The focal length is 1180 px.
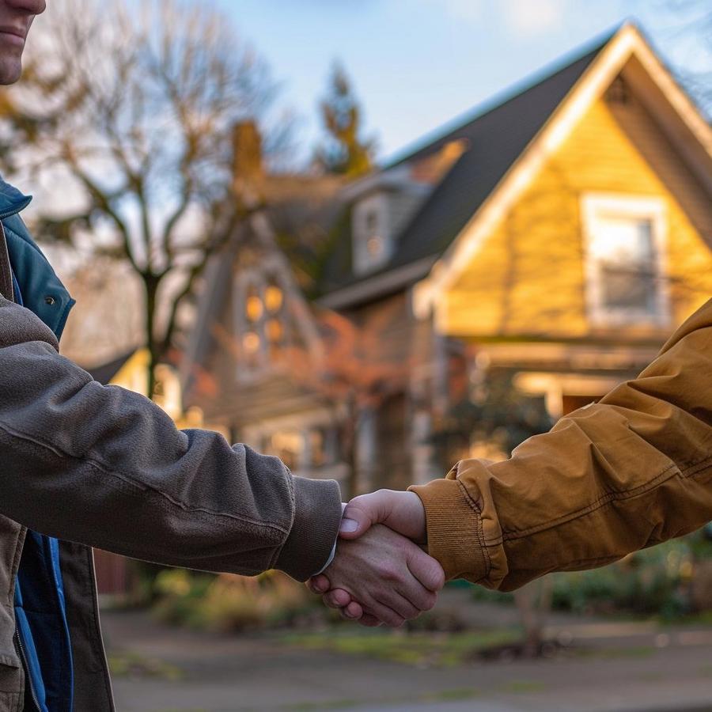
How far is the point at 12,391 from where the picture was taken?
6.53ft

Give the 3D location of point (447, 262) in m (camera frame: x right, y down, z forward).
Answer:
(1.39, -1.42, 17.88)

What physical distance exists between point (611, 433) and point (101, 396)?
122cm

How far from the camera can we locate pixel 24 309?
215cm

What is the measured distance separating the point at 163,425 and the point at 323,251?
20961 millimetres

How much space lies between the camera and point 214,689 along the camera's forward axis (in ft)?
35.1

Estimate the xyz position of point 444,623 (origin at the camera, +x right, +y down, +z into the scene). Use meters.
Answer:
(1.05, 3.16, 13.97)

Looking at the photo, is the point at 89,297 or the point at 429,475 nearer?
the point at 429,475

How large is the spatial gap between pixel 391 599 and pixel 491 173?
1684 centimetres

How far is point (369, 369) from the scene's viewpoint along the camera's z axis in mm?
17484

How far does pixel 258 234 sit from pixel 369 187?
124 inches

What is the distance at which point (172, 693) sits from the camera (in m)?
10.5

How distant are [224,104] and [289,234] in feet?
10.7

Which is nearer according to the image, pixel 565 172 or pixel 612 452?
pixel 612 452

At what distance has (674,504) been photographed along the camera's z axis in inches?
106

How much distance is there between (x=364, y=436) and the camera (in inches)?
818

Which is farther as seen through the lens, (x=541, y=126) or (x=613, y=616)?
(x=541, y=126)

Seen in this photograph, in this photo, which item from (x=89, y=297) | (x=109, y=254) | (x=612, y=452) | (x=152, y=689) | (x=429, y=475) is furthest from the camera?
(x=89, y=297)

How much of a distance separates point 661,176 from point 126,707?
44.1 feet

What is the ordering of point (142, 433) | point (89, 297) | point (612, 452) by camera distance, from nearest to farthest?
point (142, 433), point (612, 452), point (89, 297)

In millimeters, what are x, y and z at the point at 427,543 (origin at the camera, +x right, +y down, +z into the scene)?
(168, 440, 2758)

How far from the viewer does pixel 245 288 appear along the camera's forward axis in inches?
980

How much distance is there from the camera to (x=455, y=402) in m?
15.1
